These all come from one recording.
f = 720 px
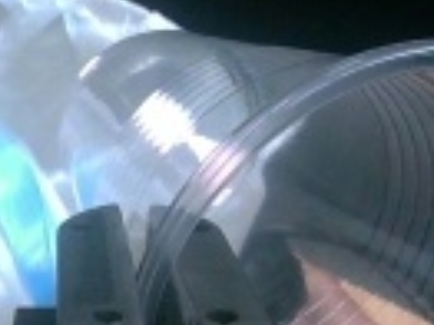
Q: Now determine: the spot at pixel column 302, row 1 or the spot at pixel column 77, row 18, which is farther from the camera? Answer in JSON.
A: {"result": "spot at pixel column 302, row 1"}
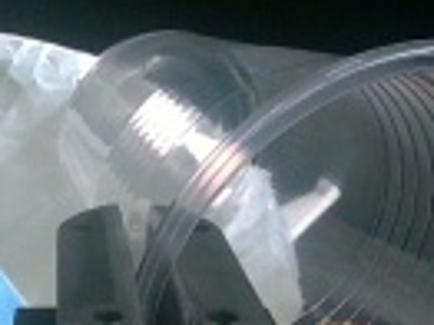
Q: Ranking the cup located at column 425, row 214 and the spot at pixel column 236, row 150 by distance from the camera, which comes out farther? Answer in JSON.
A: {"result": "cup located at column 425, row 214"}
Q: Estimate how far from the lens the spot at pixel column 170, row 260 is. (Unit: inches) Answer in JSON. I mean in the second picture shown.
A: {"result_in": 3.8}
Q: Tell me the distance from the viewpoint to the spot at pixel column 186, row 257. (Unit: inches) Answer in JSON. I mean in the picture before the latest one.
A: {"result_in": 3.8}
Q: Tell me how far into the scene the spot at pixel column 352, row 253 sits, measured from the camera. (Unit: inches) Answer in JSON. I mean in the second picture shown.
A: {"result_in": 7.8}
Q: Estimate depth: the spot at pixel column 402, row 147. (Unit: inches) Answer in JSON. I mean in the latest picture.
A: {"result_in": 7.3}
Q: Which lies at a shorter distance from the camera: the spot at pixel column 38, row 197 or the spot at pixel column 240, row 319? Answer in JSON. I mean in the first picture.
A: {"result": "spot at pixel column 240, row 319"}
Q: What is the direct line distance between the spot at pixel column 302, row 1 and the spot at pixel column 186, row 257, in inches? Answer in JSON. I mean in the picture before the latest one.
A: {"result_in": 50.5}
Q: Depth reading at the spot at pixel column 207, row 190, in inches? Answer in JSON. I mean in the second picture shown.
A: {"result_in": 3.8}
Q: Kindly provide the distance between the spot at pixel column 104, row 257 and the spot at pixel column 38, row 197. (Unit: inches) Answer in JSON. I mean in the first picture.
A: {"result_in": 3.0}
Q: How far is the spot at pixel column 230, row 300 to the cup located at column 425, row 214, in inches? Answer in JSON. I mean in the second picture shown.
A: {"result_in": 4.4}
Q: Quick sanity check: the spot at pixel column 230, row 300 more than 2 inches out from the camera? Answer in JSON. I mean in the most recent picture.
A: {"result": true}
